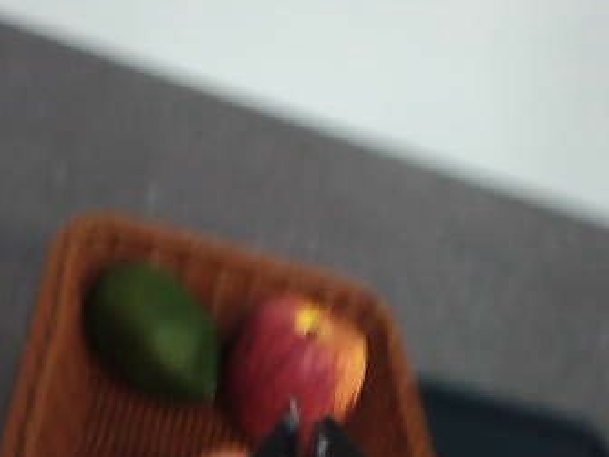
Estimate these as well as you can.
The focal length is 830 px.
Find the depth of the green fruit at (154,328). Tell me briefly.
The camera is 40.1 cm from the green fruit at (154,328).

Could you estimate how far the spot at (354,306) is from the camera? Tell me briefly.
It's about 47.6 cm away.

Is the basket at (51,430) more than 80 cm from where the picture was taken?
no

